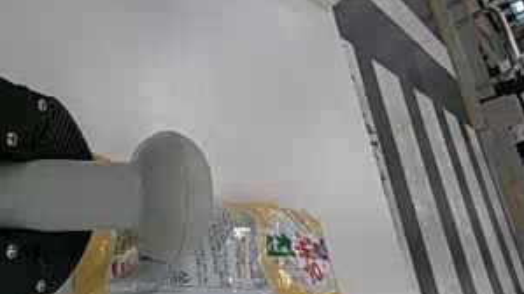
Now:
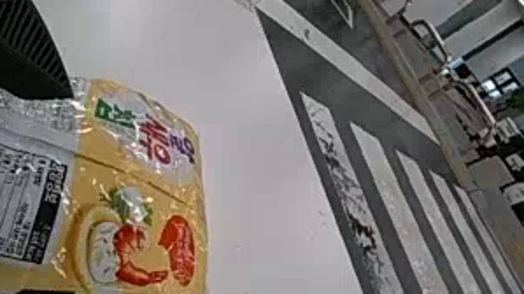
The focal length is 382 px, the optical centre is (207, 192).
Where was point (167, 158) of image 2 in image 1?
[320, 274]
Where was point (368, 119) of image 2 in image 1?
[388, 53]
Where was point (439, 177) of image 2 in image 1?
[451, 116]
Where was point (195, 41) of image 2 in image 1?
[290, 77]
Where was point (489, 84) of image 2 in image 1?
[519, 5]
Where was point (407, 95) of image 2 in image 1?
[431, 19]
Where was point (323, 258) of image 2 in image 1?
[393, 292]
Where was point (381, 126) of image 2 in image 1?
[402, 62]
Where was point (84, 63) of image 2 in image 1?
[219, 150]
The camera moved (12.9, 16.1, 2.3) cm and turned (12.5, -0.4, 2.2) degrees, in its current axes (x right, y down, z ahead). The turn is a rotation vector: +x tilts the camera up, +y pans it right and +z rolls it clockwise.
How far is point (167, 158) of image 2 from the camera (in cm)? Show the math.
Same point in image 1: (320, 274)
Lens distortion: small
Corrected for the turn = (320, 274) rotated by (-12.5, 0.4, -2.2) degrees = (336, 362)
Disparity in y = 362 - 158 = 204 px
Pixels from centre = 362 - 192 = 170 px
Depth = (focal length * move down - pixels from centre * move ahead) / disparity = (382 * 16.1 - 170 * 2.3) / 204 = (6150.2 - 391) / 204 = 5759.2 / 204 = 28.2 cm
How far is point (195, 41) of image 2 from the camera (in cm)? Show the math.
Same point in image 1: (290, 77)
Lens distortion: small
Corrected for the turn = (290, 77) rotated by (-12.5, 0.4, -2.2) degrees = (287, 160)
Disparity in y = 160 - 41 = 119 px
Pixels from centre = 160 - 192 = -32 px
Depth = (focal length * move down - pixels from centre * move ahead) / disparity = (382 * 16.1 - (-32) * 2.3) / 119 = (6150.2 - (-73.6)) / 119 = 6223.8 / 119 = 52.3 cm
